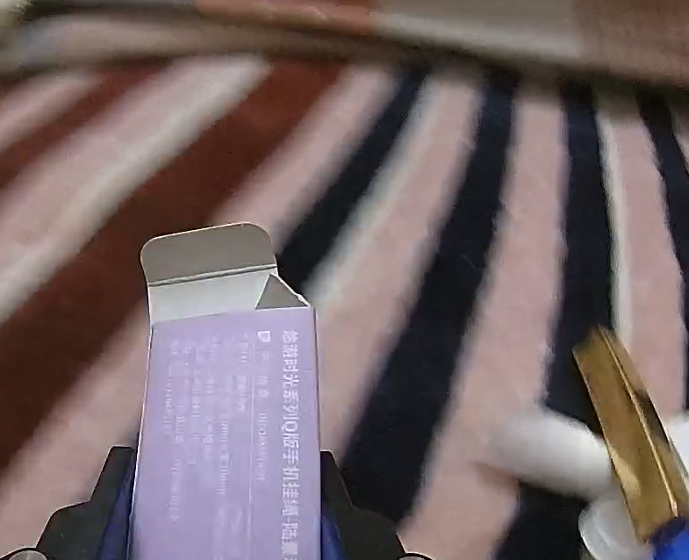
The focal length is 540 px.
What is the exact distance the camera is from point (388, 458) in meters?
0.186

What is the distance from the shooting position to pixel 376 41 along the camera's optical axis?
403 millimetres

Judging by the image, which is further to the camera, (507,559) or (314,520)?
(507,559)

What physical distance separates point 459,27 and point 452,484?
0.328 m

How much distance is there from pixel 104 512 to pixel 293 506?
3.7 centimetres

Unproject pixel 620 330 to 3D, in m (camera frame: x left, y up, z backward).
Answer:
(-0.131, -0.020, -0.229)

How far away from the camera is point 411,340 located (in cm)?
22.3

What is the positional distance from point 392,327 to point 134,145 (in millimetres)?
222

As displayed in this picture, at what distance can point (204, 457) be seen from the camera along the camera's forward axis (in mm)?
106

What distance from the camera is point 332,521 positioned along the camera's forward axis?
0.314ft

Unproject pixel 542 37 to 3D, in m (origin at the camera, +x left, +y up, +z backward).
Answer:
(-0.157, 0.179, -0.358)

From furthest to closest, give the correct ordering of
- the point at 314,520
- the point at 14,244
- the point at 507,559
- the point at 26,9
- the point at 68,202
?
the point at 26,9 > the point at 68,202 > the point at 14,244 > the point at 507,559 > the point at 314,520

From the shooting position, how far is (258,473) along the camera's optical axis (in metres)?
0.104

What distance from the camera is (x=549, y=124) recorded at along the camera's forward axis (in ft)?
1.207

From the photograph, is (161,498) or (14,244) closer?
(161,498)

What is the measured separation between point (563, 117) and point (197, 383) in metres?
0.362

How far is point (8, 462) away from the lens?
0.172 m
